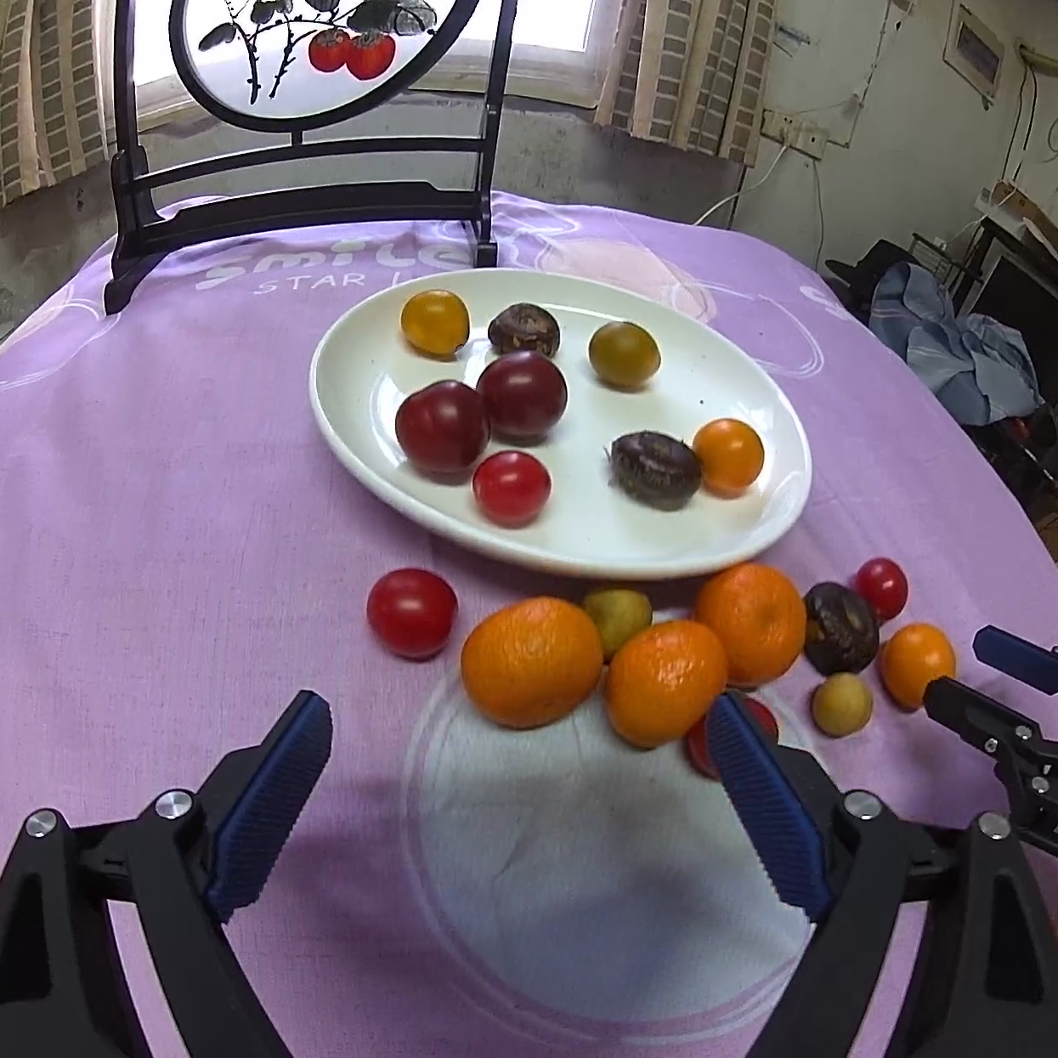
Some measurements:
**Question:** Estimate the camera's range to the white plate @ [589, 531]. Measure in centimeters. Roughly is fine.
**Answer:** The z-distance from the camera to the white plate @ [589, 531] is 22 cm.

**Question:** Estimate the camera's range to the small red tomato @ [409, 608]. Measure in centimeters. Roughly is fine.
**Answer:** The z-distance from the camera to the small red tomato @ [409, 608] is 17 cm.

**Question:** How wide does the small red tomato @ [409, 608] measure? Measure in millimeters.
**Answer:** A grasp on the small red tomato @ [409, 608] requires a jaw opening of about 30 mm.

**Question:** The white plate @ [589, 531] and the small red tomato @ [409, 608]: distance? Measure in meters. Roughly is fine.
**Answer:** Straight-line distance, the white plate @ [589, 531] to the small red tomato @ [409, 608]: 0.09 m.

